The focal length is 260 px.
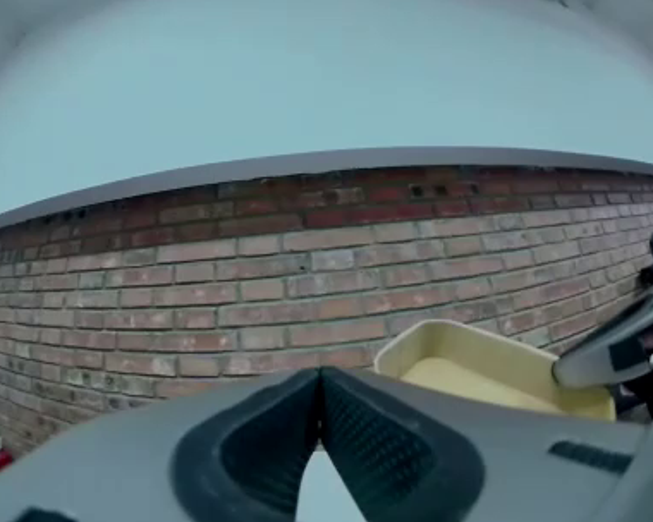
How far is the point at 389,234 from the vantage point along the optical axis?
0.66 m

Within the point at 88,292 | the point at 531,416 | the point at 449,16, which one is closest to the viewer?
the point at 531,416

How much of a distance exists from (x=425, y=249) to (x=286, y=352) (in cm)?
43.2

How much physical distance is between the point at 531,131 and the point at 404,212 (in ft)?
1.54

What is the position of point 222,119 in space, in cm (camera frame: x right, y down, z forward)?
(-25.8, -35.2, 56.2)

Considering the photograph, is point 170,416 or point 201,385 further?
point 201,385

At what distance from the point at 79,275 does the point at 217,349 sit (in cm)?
51.8

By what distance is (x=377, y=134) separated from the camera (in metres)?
0.56

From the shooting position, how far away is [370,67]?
61.1 centimetres

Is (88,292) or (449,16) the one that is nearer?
(88,292)

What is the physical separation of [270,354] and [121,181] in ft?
1.89

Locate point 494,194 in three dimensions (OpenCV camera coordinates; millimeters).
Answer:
(509, -194, 697)

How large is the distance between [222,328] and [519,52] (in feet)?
4.56

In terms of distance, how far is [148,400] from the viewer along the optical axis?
54.4cm

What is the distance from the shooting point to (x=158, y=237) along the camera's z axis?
0.64 meters

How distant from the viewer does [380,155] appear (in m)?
0.59

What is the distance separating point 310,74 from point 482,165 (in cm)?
58.4

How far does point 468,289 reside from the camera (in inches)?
24.91

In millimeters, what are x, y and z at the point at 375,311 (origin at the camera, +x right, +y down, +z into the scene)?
(118, 122, 615)

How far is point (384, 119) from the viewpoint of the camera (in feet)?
1.88

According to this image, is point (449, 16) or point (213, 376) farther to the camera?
point (449, 16)

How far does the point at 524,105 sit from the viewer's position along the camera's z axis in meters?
0.62

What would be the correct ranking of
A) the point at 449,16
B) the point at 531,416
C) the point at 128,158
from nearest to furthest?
the point at 531,416 < the point at 128,158 < the point at 449,16
